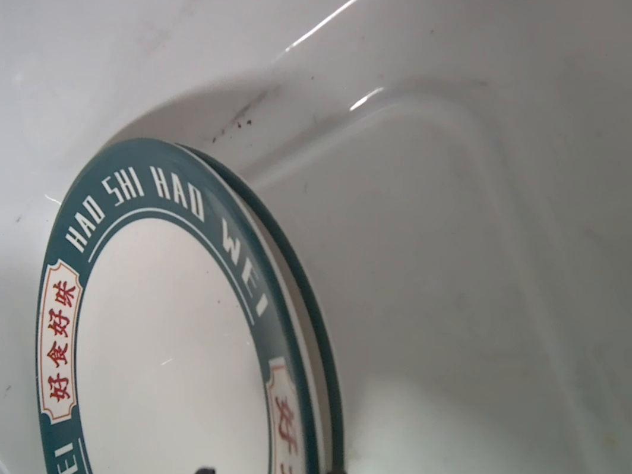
**How much distance separates the camera from point (x=16, y=395), in m? Answer in a sentence.**
It's roughly 0.182 m from the lens.

**Need to know the nearer one: point (x=138, y=375) or point (x=365, y=468). Answer in a sentence.**
Point (x=365, y=468) is nearer the lens.

**Looking at this photo, is point (x=359, y=329) or point (x=156, y=341) farther from where the picture was taken? Answer in a sentence.**
Point (x=156, y=341) is deeper.

**How much distance separates the camera from point (x=330, y=386), in m? Tell me briefly.**
0.103 m from the camera.

